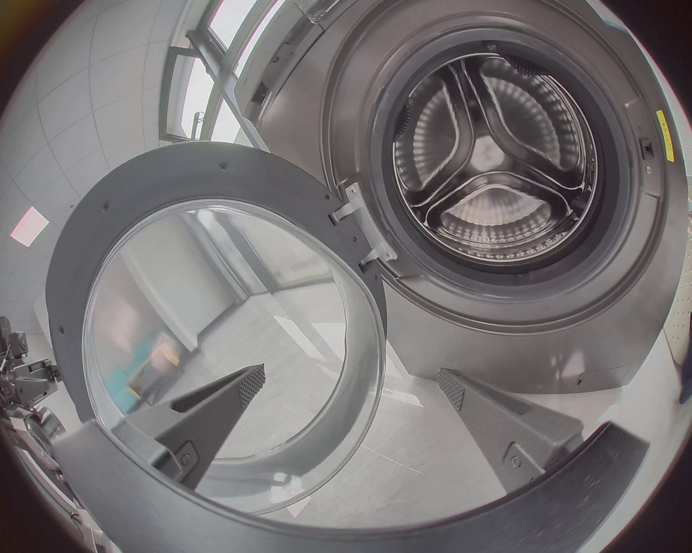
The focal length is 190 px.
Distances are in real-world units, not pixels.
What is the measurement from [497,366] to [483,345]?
0.070 meters

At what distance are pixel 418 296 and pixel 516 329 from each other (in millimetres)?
167

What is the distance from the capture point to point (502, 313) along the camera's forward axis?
0.725 ft

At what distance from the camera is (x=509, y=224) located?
0.350 metres

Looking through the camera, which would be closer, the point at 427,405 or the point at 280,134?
the point at 280,134

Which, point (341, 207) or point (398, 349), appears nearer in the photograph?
point (341, 207)

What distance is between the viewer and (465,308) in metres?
0.261

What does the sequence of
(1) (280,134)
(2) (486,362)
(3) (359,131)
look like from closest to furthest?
(3) (359,131) → (1) (280,134) → (2) (486,362)

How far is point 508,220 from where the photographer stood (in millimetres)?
353

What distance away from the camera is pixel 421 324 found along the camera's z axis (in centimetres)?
33.5

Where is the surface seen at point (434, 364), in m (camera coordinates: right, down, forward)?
(0.204, 0.207, 0.390)

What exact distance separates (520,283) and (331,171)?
0.312 m

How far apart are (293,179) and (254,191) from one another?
53 millimetres

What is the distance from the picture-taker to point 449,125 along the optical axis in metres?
0.317

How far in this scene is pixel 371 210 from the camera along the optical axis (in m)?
0.259

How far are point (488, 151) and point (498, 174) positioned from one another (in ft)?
0.187

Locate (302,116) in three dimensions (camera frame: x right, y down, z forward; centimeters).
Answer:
(-6.2, -22.5, 21.0)

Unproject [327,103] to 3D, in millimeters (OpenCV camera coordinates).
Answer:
(-24, -218, 183)

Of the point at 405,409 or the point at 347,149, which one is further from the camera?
the point at 405,409

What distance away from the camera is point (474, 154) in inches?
12.72

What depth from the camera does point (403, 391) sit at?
489mm

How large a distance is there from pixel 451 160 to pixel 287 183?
0.400 metres

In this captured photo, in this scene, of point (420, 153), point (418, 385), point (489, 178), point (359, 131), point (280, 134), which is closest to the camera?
point (359, 131)
